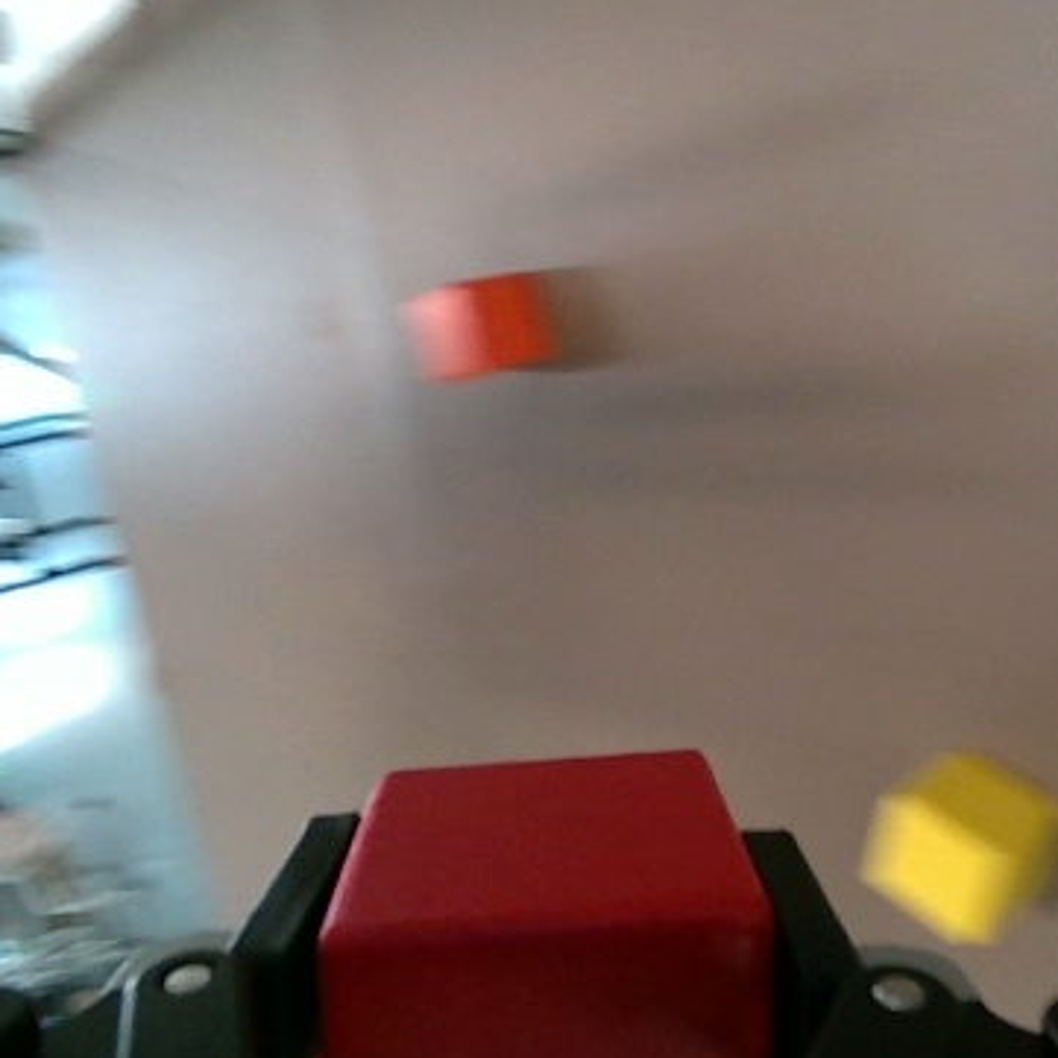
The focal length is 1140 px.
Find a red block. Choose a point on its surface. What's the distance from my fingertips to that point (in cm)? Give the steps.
Where the fingertips would meet: pixel (565, 883), depth: about 16.4 cm
Red block: pixel (546, 936), depth: about 12.6 cm
Forward = object depth - fingertip depth = 12.6 - 16.4 = -3.8 cm
Right of the fingertips: about 0.0 cm
Down from the fingertips: about -0.8 cm
Straight-line distance = sqrt(forward^2 + right^2 + down^2) = sqrt((-3.8)^2 + 0.0^2 + (-0.8)^2) = 3.9 cm
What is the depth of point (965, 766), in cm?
49.0
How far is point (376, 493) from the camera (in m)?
0.837
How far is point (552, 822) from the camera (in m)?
0.149
